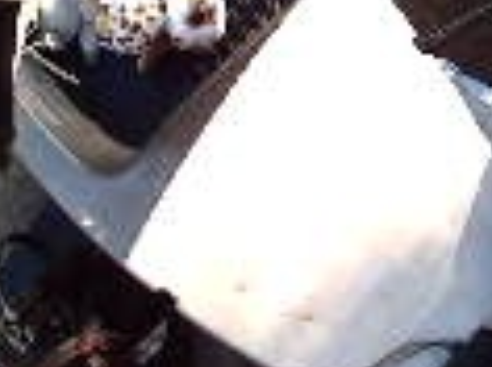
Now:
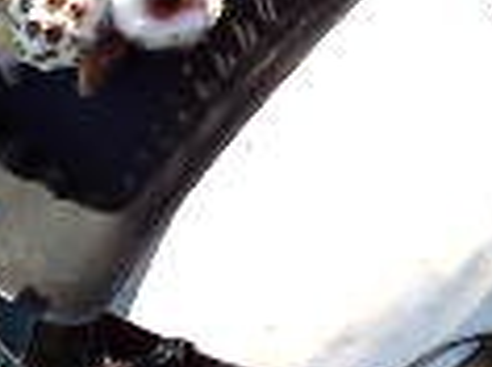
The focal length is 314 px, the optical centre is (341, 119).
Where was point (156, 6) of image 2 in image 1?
[190, 21]
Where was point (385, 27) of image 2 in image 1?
[326, 51]
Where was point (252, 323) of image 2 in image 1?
[225, 279]
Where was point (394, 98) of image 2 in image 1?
[334, 98]
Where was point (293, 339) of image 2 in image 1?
[261, 305]
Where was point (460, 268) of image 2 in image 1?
[410, 258]
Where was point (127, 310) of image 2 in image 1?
[126, 255]
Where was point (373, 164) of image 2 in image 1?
[321, 145]
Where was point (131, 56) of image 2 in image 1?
[171, 51]
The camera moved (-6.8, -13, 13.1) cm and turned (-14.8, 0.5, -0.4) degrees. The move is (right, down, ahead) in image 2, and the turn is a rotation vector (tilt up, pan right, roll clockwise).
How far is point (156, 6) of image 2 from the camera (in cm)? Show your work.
Same point in image 1: (190, 21)
Lens distortion: too large to triangulate
Estimated depth ~ 15.5 cm
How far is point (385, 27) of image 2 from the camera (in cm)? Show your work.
Same point in image 1: (326, 51)
Lens distortion: small
With the camera's turn undone = (326, 51) rotated by (14.8, -0.5, 0.4) degrees = (322, -41)
Shift in y = -41 - 27 = -68 px
Pixels from centre = -41 - 119 = -160 px
Depth = (focal length * move down - pixels from centre * move ahead) / shift = (314 * (-13) - (-160) * 13.1) / (-68) = (-4082 - (-2096)) / (-68) = -1986 / (-68) = 29.2 cm
